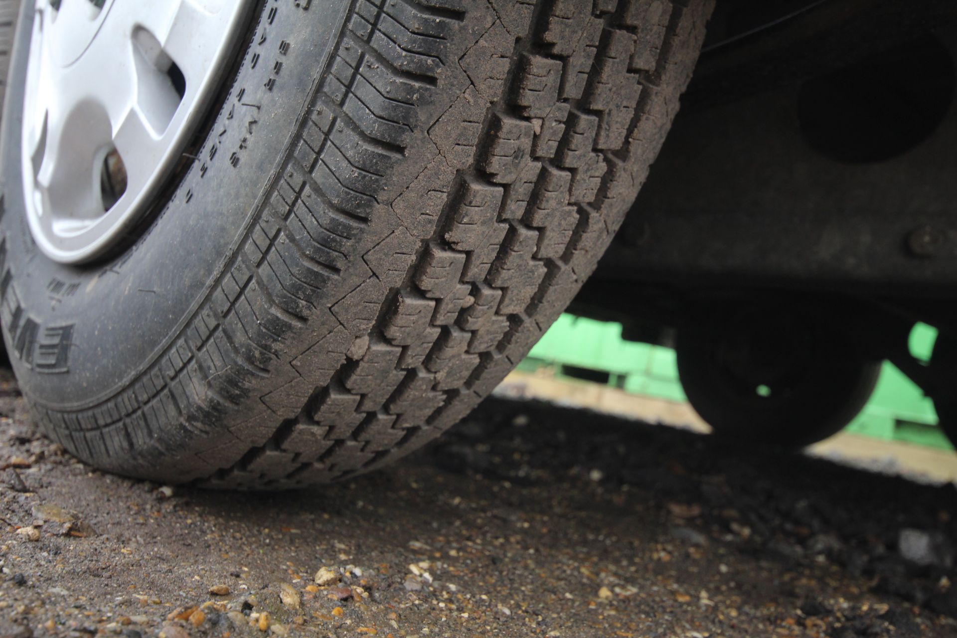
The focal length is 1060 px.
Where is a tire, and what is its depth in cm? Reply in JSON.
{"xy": [774, 387], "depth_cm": 299.4}
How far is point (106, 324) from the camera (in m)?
1.62
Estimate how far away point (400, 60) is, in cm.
137.4
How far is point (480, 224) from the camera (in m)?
1.48
